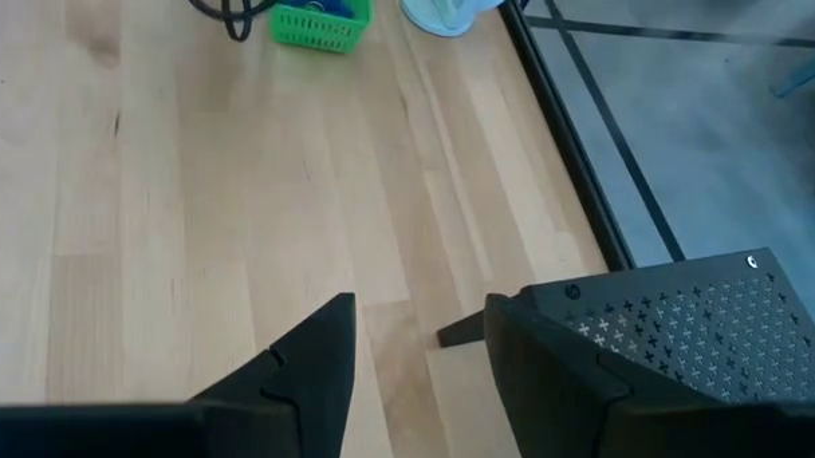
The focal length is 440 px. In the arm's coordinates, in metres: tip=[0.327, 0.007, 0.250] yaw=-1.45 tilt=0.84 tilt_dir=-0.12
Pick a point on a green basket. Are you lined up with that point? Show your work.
Green basket: at (304, 27)
Spot straight below the gripper: (310, 404)
Offset right in the picture ≈ -0.038 m
Offset up in the picture ≈ 0.367 m
Picture right, in the arm's axes = (cos(yaw), sin(yaw)) = (cos(-1.45), sin(-1.45)) = (0.121, -0.993)
Picture up, in the arm's axes = (-sin(yaw), cos(yaw)) = (0.993, 0.121)
Move = offset right × picture right + offset up × picture up = -0.038 × (0.121, -0.993) + 0.367 × (0.993, 0.121) = (0.360, 0.082) m
New position = tip + move = (0.327, 0.007) + (0.360, 0.082) = (0.687, 0.089) m
Distance to move = √(0.360² + 0.082²) = 0.369 m
Lined up (within 0.02 m)? 0.369 ≥ 0.02, so no
